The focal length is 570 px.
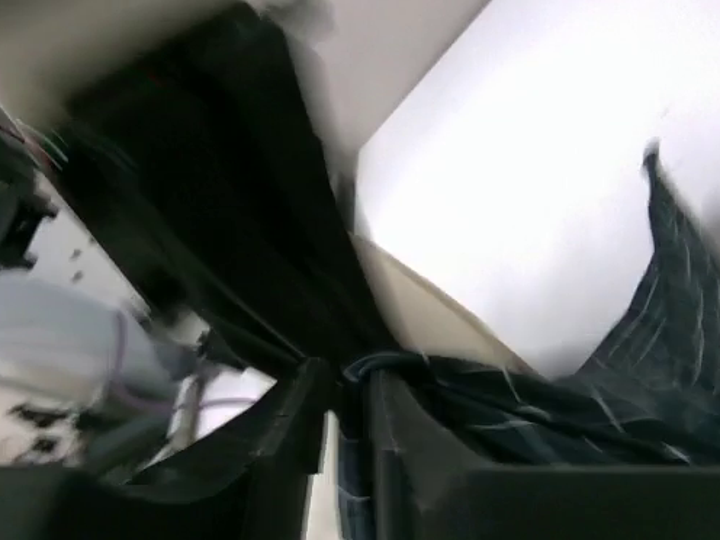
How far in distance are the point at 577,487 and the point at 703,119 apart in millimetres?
356

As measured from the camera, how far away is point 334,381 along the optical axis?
15.8cm

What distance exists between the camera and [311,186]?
0.15 m

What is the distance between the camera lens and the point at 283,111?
143 millimetres

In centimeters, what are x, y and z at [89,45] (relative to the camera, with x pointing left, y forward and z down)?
(5.9, 12.5, -4.8)

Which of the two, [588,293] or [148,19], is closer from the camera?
[148,19]

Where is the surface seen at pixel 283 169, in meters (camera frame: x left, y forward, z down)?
(0.020, 0.147, -0.026)

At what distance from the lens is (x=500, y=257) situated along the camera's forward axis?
439 millimetres

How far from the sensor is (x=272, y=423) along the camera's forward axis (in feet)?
0.35

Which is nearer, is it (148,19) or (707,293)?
(148,19)

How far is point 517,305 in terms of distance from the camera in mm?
402

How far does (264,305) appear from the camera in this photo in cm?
15.5

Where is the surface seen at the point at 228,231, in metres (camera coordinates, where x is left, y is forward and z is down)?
(0.034, 0.147, -0.010)

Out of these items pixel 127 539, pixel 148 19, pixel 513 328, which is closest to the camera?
pixel 127 539

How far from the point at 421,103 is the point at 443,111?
0.07m

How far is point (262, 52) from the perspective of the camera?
0.452 ft

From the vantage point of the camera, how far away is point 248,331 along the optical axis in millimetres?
164

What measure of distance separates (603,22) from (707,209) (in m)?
0.21

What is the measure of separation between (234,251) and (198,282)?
0.01 meters

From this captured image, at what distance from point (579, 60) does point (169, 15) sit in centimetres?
39.3

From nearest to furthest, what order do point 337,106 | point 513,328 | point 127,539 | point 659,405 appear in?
point 127,539 → point 659,405 → point 513,328 → point 337,106

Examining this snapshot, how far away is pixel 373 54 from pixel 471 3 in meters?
0.13

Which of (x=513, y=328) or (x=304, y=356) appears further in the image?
(x=513, y=328)
